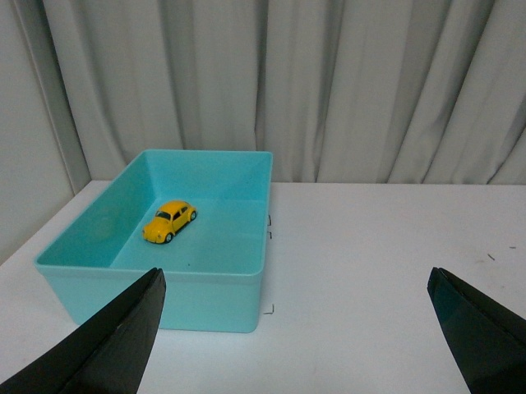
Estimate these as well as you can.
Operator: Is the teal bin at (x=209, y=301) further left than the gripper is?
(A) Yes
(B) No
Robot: A
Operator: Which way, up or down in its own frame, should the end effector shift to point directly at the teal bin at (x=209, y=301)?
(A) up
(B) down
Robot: B
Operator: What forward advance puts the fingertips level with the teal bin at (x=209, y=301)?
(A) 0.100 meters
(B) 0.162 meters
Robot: B
